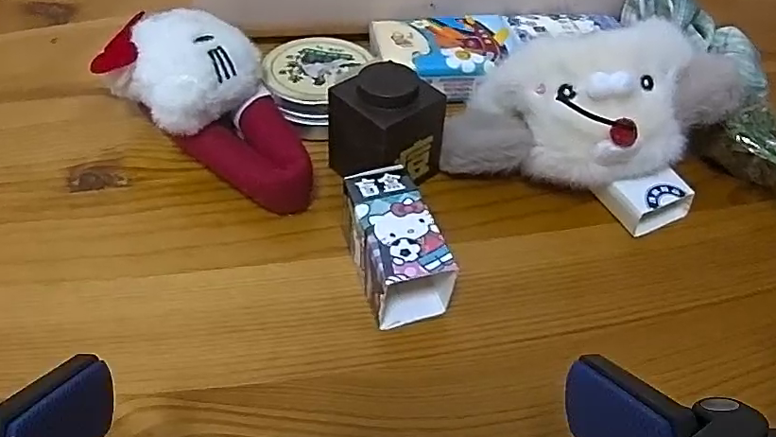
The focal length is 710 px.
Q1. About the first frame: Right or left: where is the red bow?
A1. left

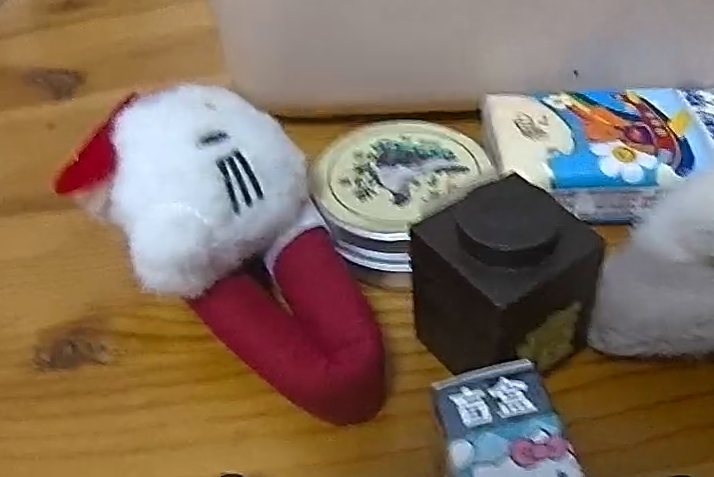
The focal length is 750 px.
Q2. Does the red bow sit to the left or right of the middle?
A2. right

